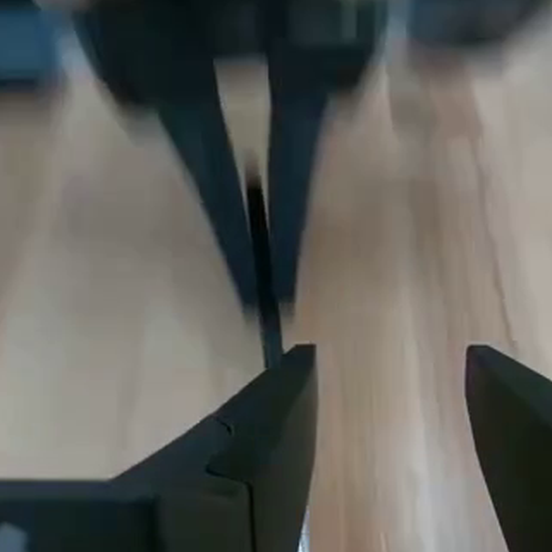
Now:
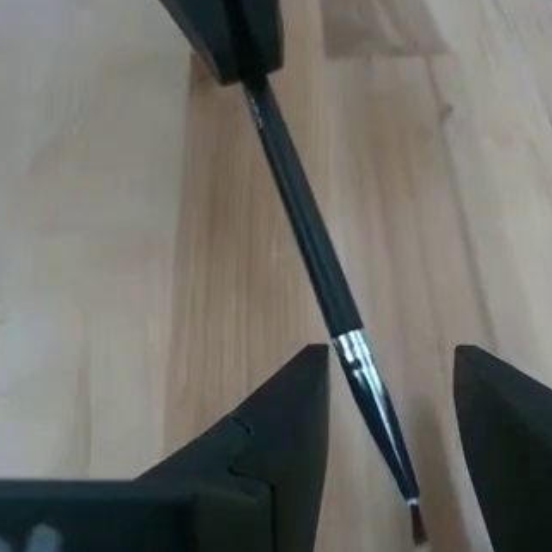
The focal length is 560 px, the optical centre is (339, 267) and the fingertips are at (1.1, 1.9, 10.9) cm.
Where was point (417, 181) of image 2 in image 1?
[462, 232]
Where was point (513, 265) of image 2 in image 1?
[533, 307]
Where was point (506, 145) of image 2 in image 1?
[531, 215]
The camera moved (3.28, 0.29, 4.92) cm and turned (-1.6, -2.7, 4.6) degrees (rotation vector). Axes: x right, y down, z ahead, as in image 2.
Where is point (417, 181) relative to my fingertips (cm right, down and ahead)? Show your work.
In image 1: (462, 232)
Lens distortion: small
Without the rotation = (462, 232) rotated by (1.6, 2.7, -4.6) degrees = (486, 205)
Shift in x = 486 - 417 = 69 px
Pixels from centre = 486 - 339 = 147 px
Depth = (focal length * move right - pixels from centre * move ahead) / shift = (560 * 3.28 - 147 * 4.92) / 69 = (1836.8 - 723.24) / 69 = 1113.56 / 69 = 16.1 cm
Right of the camera = (x - centre x) * depth / focal length = (417 - 339) * 16.1 / 560 = 2.2 cm
Down from the camera = (y - centre y) * depth / focal length = (181 - 267) * 16.1 / 560 = -2.5 cm
From the fingertips = (right, down, depth) - fingertips = (2.2, -2.5, 16.1) - (1.1, 1.9, 10.9) = (1.1, -4.4, 5.2) cm
Would the fingertips close on that exact spot? no
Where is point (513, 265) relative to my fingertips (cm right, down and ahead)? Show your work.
In image 1: (533, 307)
Lens distortion: small
Without the rotation = (533, 307) rotated by (1.6, 2.7, -4.6) degrees = (565, 275)
Shift in x = 565 - 513 = 52 px
Pixels from centre = 565 - 339 = 226 px
Depth = (focal length * move right - pixels from centre * move ahead) / shift = (560 * 3.28 - 226 * 4.92) / 52 = (1836.8 - 1111.92) / 52 = 724.88 / 52 = 13.9 cm
Right of the camera = (x - centre x) * depth / focal length = (513 - 339) * 13.9 / 560 = 4.3 cm
Down from the camera = (y - centre y) * depth / focal length = (265 - 267) * 13.9 / 560 = 0.0 cm
From the fingertips = (right, down, depth) - fingertips = (4.3, 0.0, 13.9) - (1.1, 1.9, 10.9) = (3.2, -1.9, 3.0) cm
Would the fingertips close on that exact spot? no
